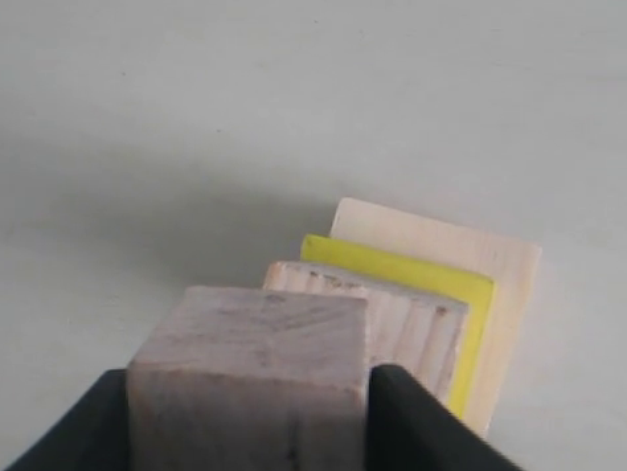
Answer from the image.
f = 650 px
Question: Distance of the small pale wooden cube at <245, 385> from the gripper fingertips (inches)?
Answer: 1 in

